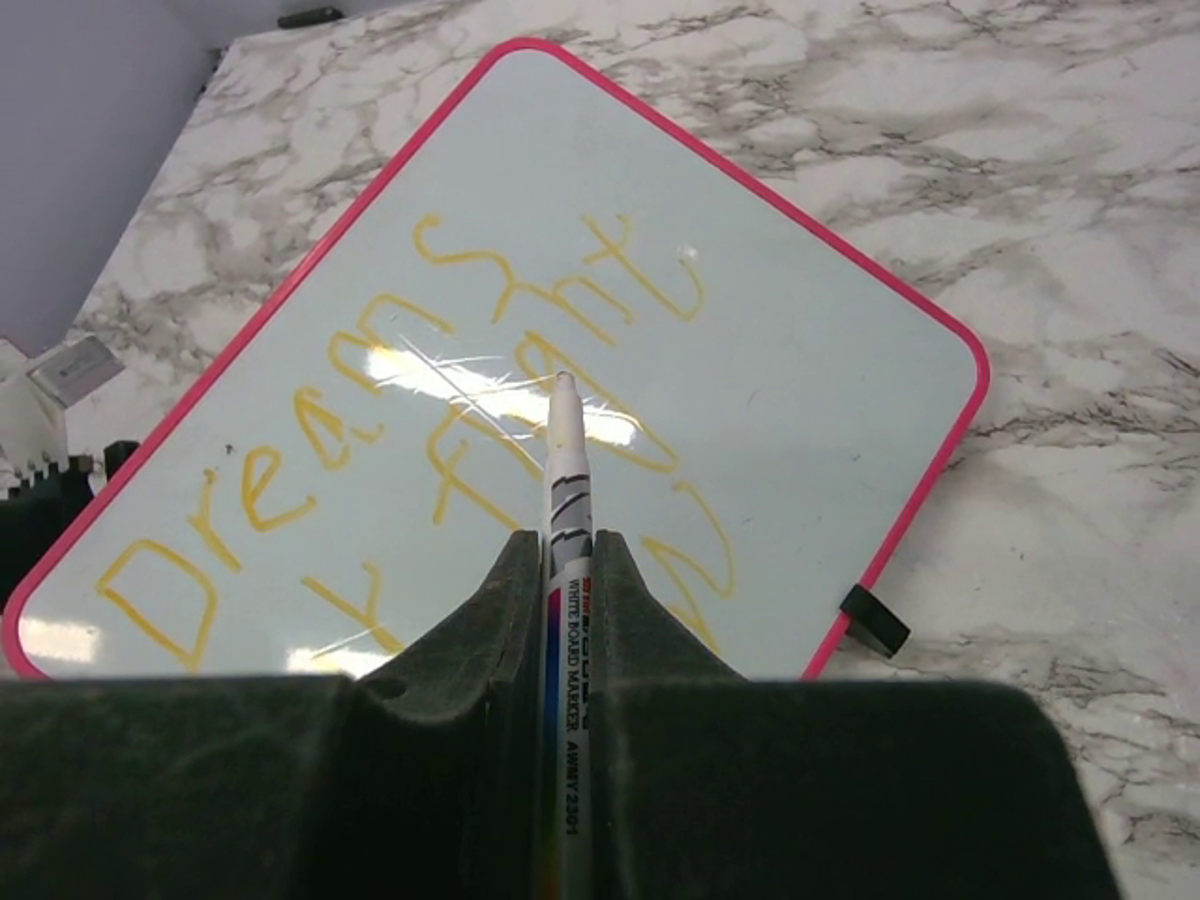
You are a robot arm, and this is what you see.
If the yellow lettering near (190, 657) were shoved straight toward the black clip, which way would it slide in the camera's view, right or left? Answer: Right
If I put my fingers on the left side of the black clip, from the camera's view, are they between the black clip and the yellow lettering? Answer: Yes
